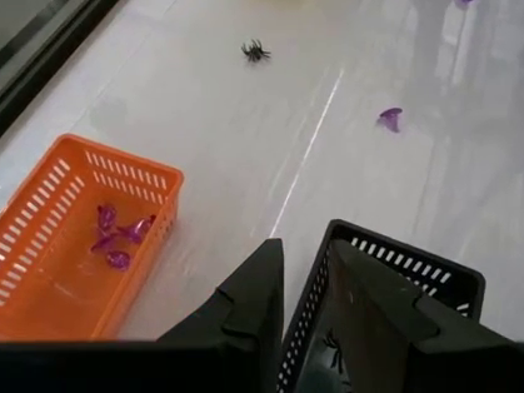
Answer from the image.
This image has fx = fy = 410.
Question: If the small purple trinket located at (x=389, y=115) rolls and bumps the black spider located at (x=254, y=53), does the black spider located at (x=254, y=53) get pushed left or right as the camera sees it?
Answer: left

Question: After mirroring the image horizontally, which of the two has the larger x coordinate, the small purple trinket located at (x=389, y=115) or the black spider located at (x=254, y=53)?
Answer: the black spider

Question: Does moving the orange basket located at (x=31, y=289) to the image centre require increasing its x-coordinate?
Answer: yes

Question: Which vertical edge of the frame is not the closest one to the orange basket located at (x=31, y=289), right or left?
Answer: right

